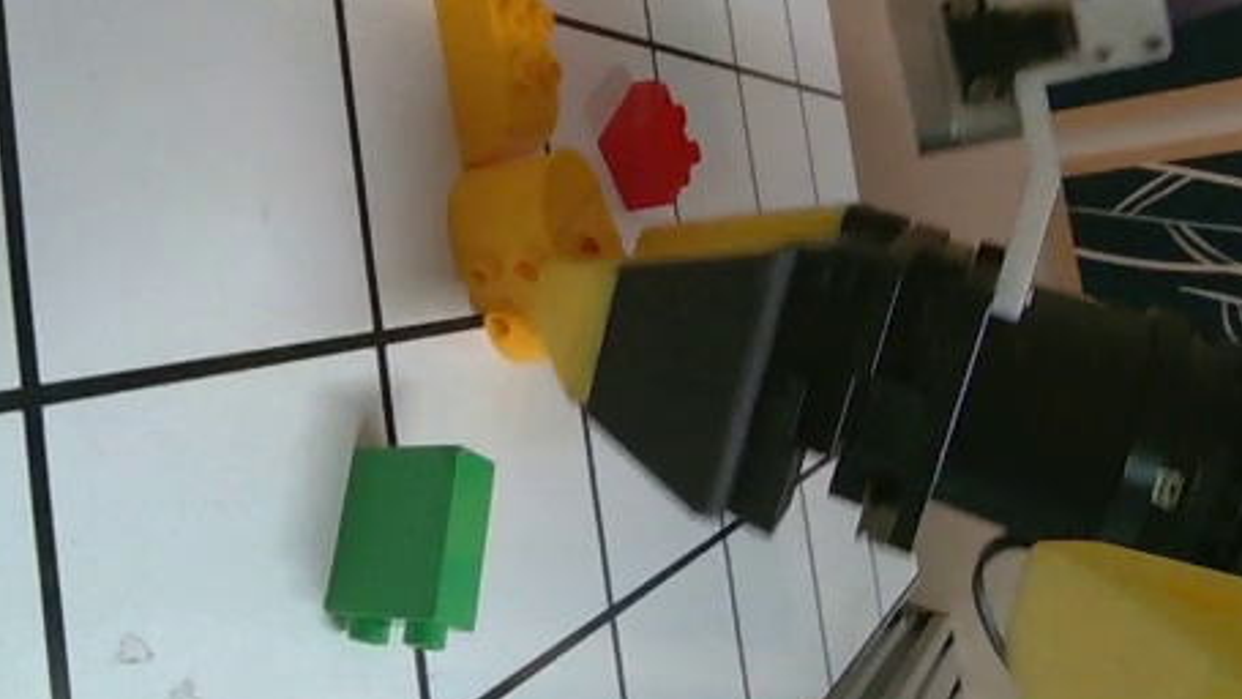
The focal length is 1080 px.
Operator: If things can only be pushed rightward in the camera's view, which of the green lego @ (410,536) or the red lego @ (648,151) should be pushed to widen the gap between them?
Robot: the red lego
Operator: Of the green lego @ (410,536) or the red lego @ (648,151), which one would someone be wrong to call the one on the right in this photo?
Robot: the green lego
Operator: If the lens is focused on the red lego @ (648,151), should I tell the photographer to turn the focus farther or nearer to sharpen the green lego @ (410,536)?
Robot: nearer
Operator: With fake shallow focus locked on the nearest part of the scene, which of the red lego @ (648,151) or the green lego @ (410,536) would look crisper?
Robot: the green lego
